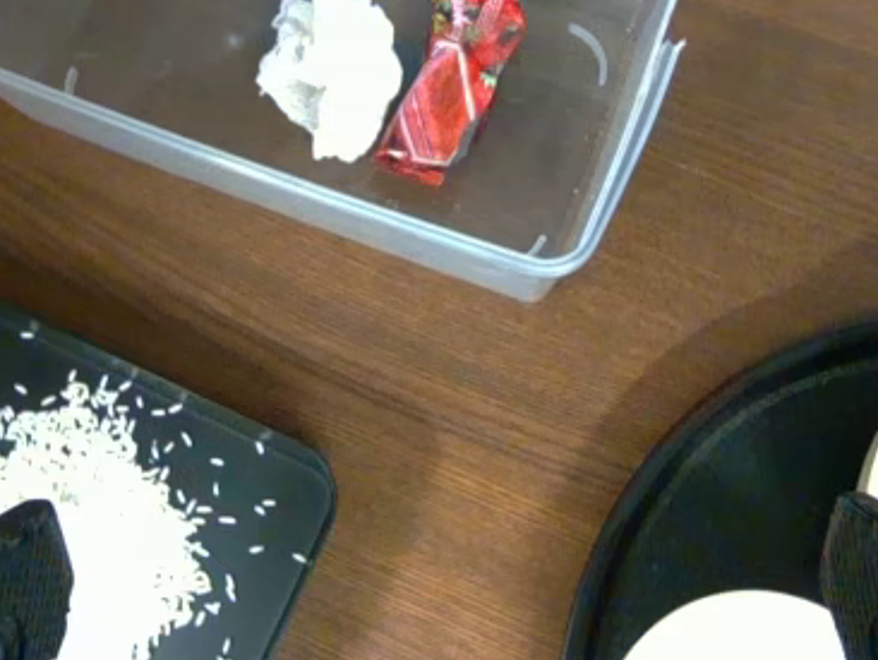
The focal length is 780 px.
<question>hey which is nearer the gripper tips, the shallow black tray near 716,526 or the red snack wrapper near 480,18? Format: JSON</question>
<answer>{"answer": "shallow black tray"}</answer>
